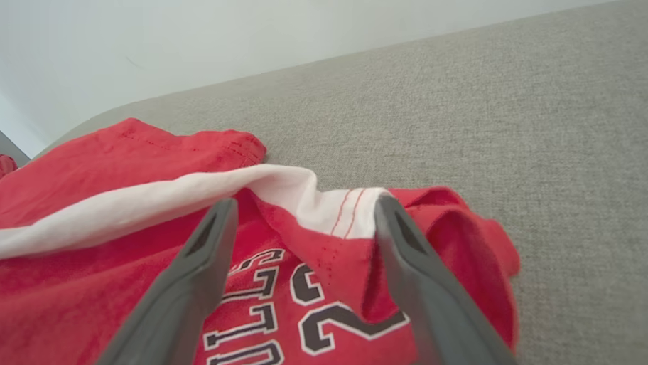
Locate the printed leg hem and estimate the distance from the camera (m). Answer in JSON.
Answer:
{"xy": [325, 258], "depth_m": 0.107}

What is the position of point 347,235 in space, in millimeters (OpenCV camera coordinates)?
(7, 16, 106)

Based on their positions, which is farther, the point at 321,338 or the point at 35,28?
the point at 35,28

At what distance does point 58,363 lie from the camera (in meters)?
0.103

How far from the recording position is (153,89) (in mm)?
703

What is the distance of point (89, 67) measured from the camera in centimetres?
72.5

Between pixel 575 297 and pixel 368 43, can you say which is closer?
pixel 575 297

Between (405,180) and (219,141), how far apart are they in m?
0.106

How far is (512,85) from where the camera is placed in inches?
7.49

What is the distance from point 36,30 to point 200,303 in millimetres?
918

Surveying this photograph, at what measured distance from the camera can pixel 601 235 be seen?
0.362 feet

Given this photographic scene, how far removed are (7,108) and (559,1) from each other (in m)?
1.258

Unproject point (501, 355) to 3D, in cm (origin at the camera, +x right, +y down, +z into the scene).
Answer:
(3.2, 3.1, 6.0)

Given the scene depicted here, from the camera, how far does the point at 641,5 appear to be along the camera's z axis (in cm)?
22.5

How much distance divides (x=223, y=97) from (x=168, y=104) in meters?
0.086

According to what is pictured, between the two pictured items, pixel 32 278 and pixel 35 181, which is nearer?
pixel 32 278

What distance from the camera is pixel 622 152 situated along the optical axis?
0.131 m

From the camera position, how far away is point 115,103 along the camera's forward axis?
2.523ft
